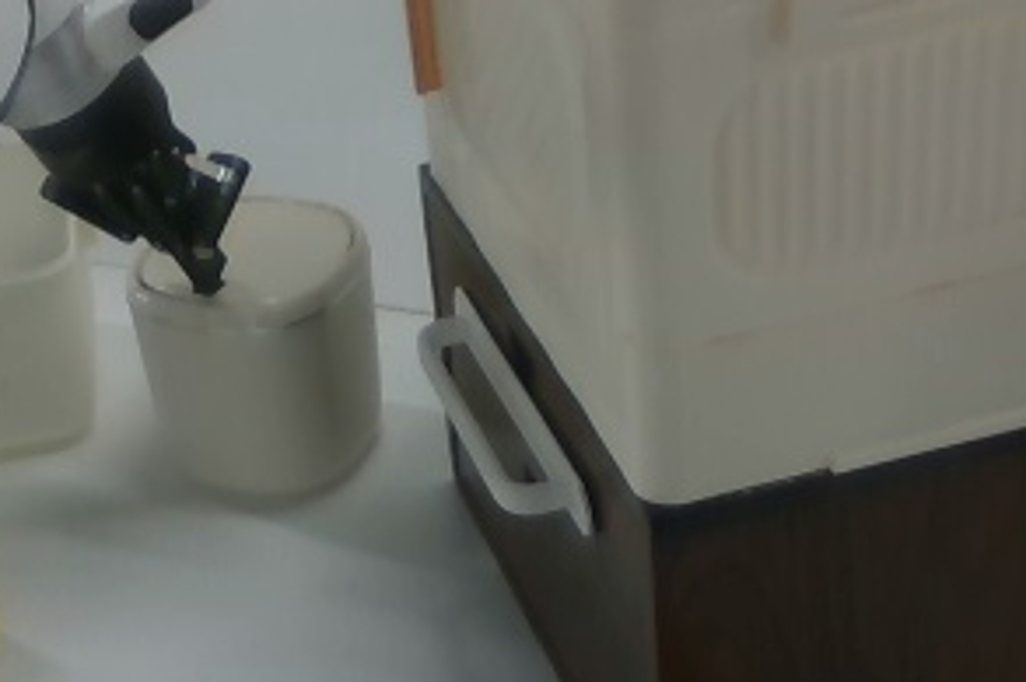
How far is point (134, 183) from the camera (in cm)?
110.0
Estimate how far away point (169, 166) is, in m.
1.086
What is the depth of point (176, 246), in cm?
115.5
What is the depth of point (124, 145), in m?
1.061
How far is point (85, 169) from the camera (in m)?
1.066
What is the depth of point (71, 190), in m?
1.147
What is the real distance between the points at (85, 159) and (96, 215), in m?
0.097
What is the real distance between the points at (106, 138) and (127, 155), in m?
0.017
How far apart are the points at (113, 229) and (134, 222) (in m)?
0.029
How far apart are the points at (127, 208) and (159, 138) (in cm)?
6.5
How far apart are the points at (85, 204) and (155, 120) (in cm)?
10.0
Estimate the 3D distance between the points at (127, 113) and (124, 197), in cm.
8.2
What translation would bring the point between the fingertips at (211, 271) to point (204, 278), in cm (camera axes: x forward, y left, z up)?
-1.5, 0.3, -0.5
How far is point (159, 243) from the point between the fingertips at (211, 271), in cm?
4.6
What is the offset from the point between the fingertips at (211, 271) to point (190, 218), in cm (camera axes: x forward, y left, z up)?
-4.4, 0.9, 2.5
